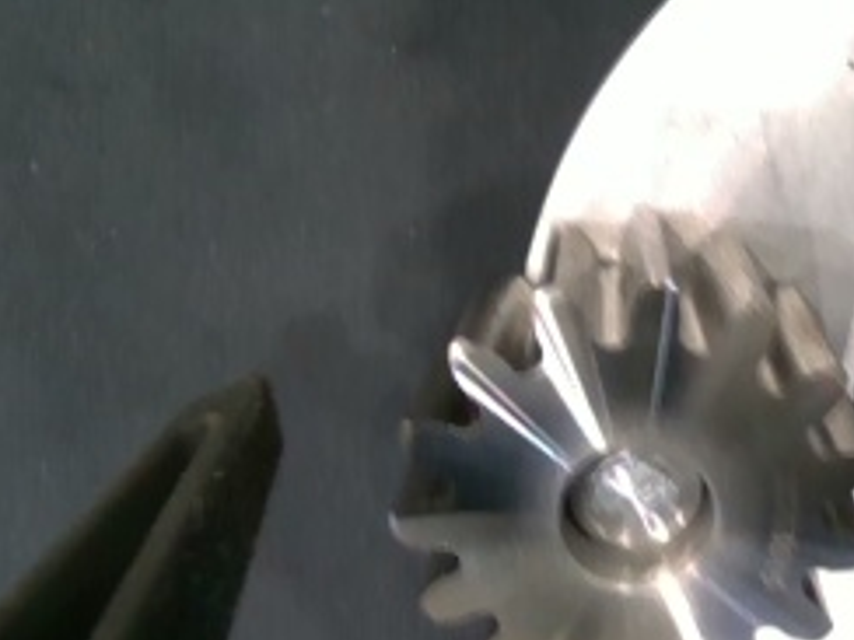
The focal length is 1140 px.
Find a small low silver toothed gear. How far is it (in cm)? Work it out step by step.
Location: (642, 473)
Endpoints: (494, 630), (811, 313)
Apparent span = sqrt((811 - 494)^2 + (630 - 313)^2) = 448 px
True span: about 4.6 cm
Distance = focal length * true span / apparent span = 1140 * 4.6 / 448 = 11.7 cm
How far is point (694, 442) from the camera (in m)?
0.112
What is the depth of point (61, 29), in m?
0.134
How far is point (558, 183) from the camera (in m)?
0.135
